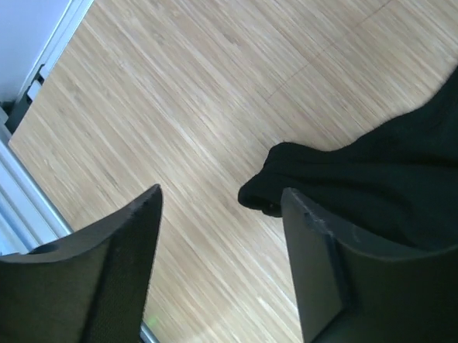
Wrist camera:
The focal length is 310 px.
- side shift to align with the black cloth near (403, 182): right by 11 centimetres
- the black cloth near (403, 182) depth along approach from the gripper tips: 3 centimetres
